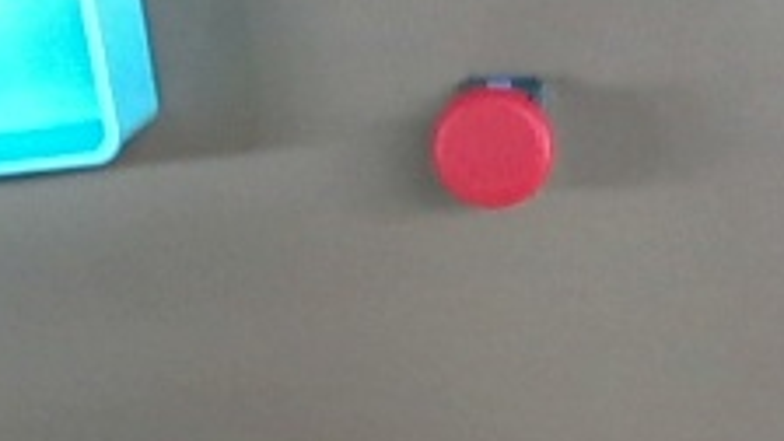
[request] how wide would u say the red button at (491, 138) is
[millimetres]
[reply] Around 39 millimetres
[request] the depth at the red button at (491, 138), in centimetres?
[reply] Around 43.5 centimetres
